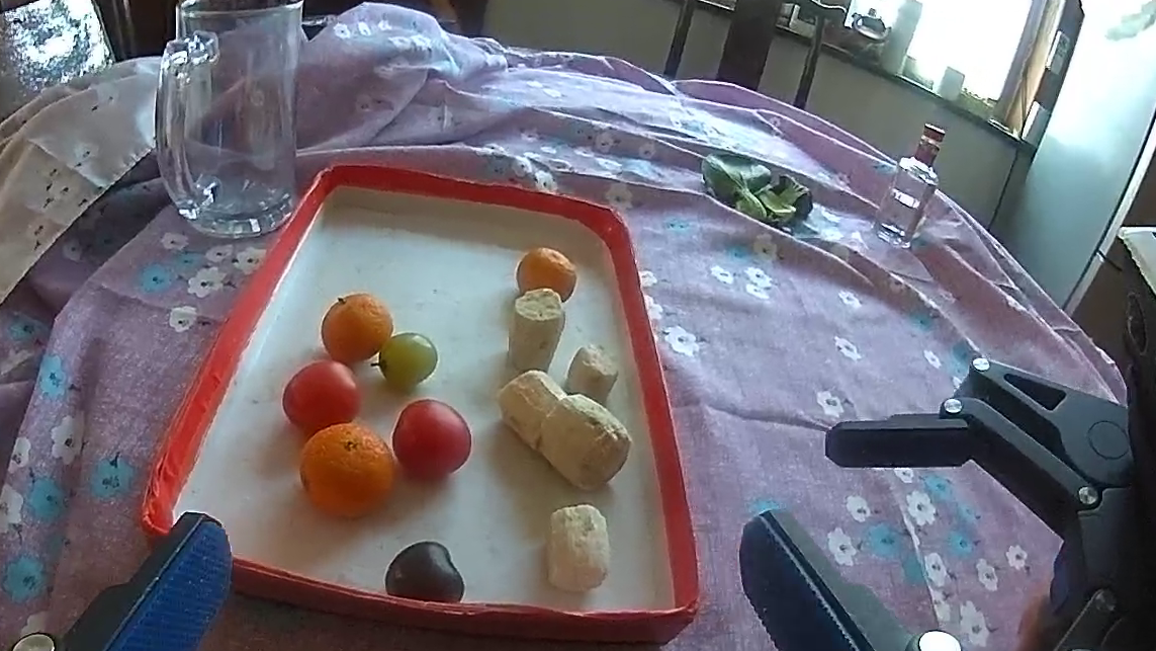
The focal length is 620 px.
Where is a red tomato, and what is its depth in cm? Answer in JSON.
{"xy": [428, 437], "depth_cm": 24.9}
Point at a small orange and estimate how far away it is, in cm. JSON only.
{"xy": [350, 469], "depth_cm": 22.5}
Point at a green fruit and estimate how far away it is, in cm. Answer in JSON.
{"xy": [406, 359], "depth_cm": 29.3}
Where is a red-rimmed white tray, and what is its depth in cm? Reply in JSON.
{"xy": [439, 245], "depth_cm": 40.3}
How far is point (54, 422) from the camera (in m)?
0.255
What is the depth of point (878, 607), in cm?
7.2
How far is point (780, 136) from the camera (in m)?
0.808
